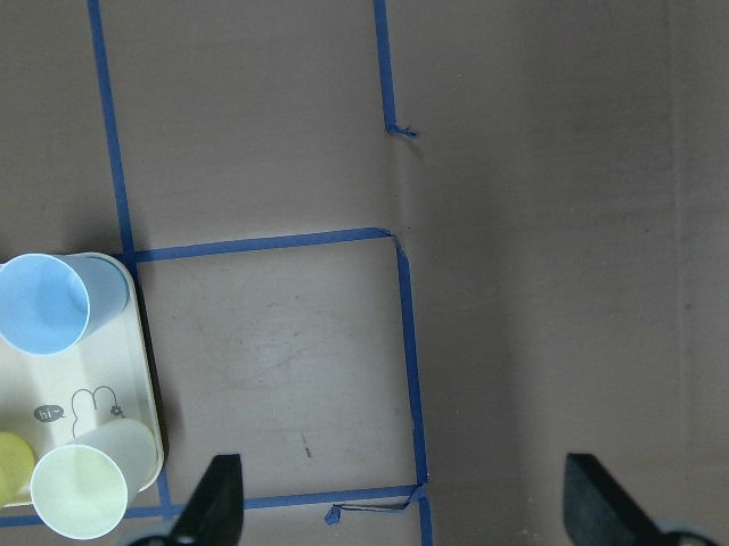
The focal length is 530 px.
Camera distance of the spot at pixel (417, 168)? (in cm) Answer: The spot at pixel (417, 168) sits about 45.3 centimetres away.
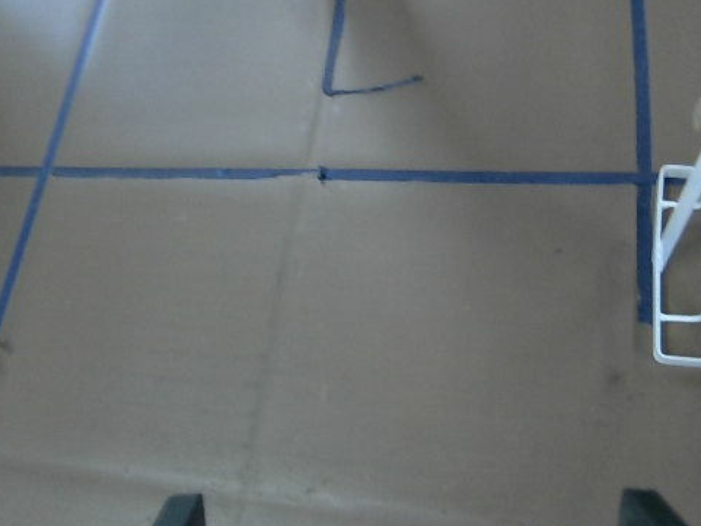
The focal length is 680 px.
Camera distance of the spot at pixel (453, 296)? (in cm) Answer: The spot at pixel (453, 296) sits about 46.5 centimetres away.
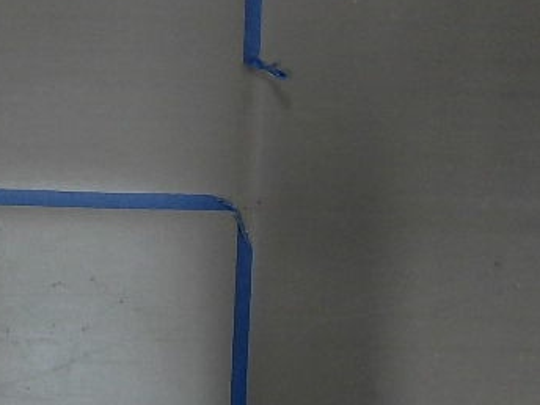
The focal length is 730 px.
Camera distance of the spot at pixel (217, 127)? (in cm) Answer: The spot at pixel (217, 127) sits about 45.5 centimetres away.
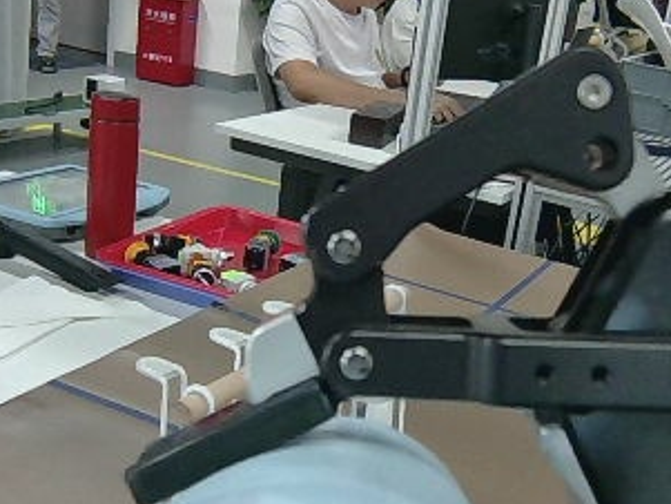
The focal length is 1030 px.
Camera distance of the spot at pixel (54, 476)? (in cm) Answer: The spot at pixel (54, 476) sits about 76.5 centimetres away.
